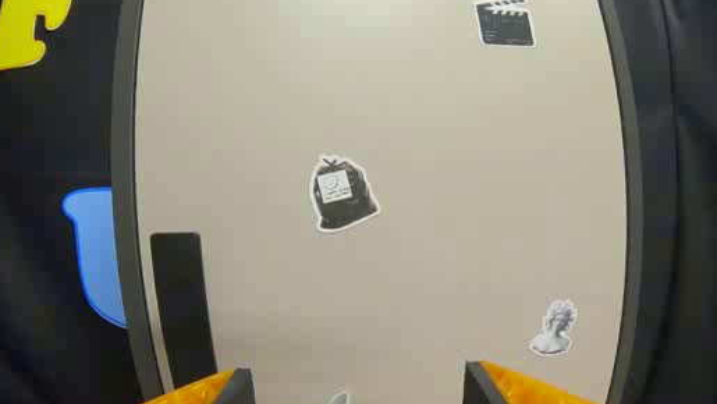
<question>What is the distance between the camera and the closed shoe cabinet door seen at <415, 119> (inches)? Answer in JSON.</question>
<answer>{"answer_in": 11.5}</answer>
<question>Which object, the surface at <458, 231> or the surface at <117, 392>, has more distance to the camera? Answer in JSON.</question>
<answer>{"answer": "surface at <117, 392>"}</answer>
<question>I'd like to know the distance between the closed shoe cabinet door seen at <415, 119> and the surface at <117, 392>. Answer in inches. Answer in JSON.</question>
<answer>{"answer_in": 31.8}</answer>
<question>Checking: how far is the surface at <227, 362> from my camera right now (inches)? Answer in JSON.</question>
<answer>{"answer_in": 10.9}</answer>
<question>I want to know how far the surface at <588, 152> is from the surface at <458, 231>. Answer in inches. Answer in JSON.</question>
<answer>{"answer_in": 4.9}</answer>
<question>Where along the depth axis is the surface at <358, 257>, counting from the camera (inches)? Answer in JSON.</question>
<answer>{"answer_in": 11.3}</answer>
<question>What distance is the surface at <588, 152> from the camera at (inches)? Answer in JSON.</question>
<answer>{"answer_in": 12.1}</answer>
